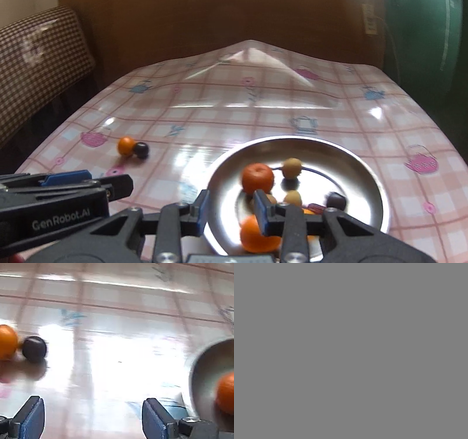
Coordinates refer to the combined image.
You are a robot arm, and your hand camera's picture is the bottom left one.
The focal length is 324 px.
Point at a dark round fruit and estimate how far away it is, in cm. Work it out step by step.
Position in the image: (33, 348)
Endpoints: (29, 363), (37, 336)
Apparent size = sqrt((37 - 29)^2 + (363 - 336)^2) = 28 px
True size: about 2.3 cm
Depth = focal length * true size / apparent size = 324 * 2.3 / 28 = 26.6 cm
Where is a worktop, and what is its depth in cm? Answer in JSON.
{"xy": [115, 286], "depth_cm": 37.9}
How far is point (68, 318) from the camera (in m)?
0.318
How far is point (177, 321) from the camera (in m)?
0.337
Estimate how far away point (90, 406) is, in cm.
23.2
